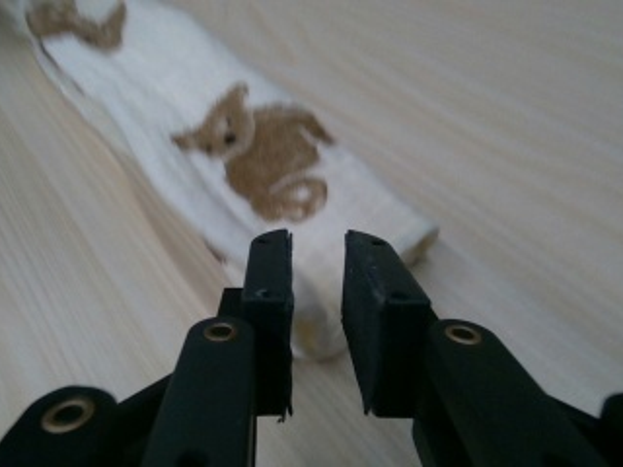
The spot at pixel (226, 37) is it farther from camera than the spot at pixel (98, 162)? yes
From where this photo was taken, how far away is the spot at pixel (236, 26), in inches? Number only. 9.4
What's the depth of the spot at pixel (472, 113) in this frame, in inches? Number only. 7.5
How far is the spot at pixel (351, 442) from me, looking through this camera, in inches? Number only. 4.8
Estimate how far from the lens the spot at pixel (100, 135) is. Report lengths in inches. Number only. 7.8
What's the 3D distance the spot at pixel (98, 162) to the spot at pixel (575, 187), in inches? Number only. 7.8
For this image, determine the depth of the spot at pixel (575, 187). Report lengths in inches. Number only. 6.6
